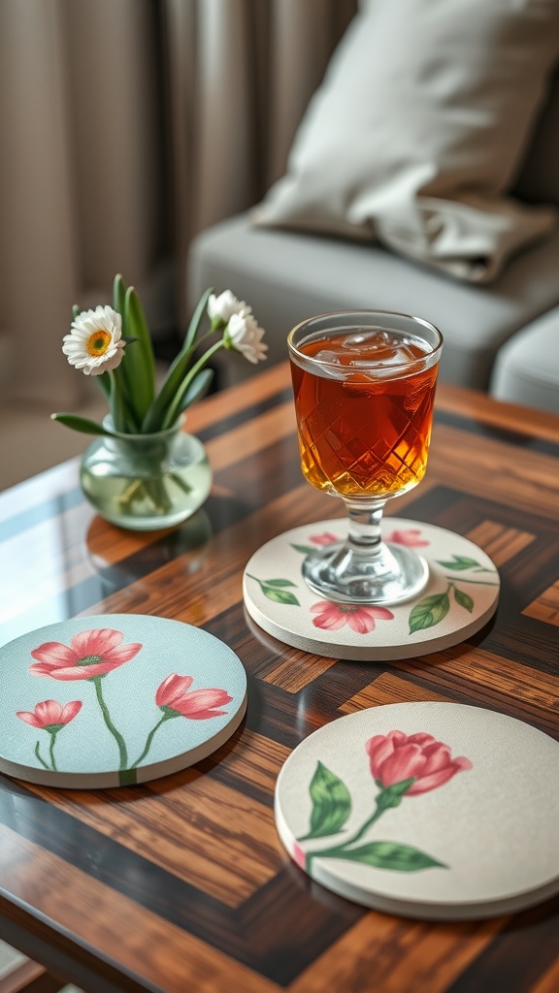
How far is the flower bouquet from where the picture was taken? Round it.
31 inches
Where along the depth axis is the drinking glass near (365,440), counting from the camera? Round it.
27 inches
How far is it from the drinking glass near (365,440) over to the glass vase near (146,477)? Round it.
5 inches
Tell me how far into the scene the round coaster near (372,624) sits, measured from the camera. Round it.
28 inches
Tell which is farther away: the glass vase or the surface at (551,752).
the glass vase
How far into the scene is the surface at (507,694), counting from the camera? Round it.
26 inches
